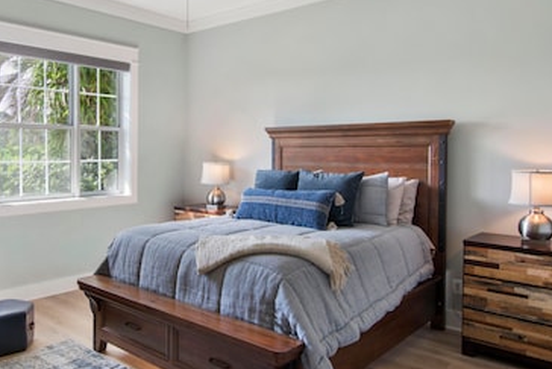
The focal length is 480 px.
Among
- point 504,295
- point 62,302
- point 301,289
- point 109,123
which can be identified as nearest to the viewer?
point 301,289

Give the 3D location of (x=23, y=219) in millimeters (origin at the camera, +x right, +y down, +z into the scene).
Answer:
(-2166, 302, 3878)

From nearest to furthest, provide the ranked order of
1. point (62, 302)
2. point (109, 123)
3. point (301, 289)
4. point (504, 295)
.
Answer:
1. point (301, 289)
2. point (504, 295)
3. point (62, 302)
4. point (109, 123)

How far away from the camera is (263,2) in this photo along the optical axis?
15.1 ft

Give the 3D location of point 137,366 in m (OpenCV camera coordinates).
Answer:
(-0.84, 1.09, 2.86)

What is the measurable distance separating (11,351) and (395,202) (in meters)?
2.79

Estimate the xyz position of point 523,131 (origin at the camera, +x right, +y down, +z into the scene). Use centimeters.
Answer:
(165, -37, 353)

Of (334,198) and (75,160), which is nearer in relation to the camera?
(334,198)

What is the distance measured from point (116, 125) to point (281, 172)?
1890mm

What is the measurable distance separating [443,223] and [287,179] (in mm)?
1183

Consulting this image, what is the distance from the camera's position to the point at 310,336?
87.4 inches

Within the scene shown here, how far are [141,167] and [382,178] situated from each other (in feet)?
8.21

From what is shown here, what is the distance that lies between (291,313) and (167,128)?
11.2ft

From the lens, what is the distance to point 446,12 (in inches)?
148

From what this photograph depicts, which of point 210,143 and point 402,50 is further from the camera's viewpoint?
point 210,143

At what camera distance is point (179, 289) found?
2.66 metres

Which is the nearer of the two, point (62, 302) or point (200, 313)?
point (200, 313)

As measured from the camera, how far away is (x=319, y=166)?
14.1 feet

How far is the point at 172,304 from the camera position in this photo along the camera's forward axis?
103 inches

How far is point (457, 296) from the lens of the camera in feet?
12.5

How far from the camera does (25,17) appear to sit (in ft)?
12.4

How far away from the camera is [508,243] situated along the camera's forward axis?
326 centimetres

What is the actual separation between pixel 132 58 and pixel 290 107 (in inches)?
66.0
